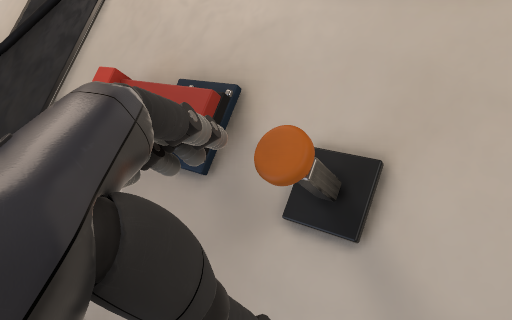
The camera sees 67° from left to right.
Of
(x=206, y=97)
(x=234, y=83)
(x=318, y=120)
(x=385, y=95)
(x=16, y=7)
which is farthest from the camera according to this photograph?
(x=16, y=7)

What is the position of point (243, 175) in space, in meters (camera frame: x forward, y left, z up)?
(0.330, 0.011, -0.013)

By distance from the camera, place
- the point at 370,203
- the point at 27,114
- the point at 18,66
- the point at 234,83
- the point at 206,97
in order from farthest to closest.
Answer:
the point at 18,66, the point at 27,114, the point at 234,83, the point at 206,97, the point at 370,203

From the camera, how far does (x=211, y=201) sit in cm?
33.8

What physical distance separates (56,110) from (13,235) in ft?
0.16

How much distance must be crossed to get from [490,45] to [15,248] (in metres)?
0.30

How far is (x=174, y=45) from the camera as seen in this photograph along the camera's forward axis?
445mm

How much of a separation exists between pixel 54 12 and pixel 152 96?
0.60 meters

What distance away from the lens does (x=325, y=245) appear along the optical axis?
0.896 ft

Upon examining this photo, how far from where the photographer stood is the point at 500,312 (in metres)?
0.21

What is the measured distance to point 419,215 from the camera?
0.25 m

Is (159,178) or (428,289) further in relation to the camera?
(159,178)

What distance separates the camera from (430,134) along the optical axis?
0.26m

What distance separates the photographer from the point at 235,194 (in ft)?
1.07

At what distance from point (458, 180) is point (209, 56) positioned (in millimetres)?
270

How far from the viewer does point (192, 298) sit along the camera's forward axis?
10.8cm

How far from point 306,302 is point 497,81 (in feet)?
0.64

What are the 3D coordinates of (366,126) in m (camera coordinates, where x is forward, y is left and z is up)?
(0.290, -0.083, 0.025)

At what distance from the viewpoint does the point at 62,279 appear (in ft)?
0.24

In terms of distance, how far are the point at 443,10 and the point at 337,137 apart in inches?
4.89

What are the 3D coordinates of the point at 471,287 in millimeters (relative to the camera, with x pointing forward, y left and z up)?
(222, -124, -73)

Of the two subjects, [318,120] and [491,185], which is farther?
[318,120]
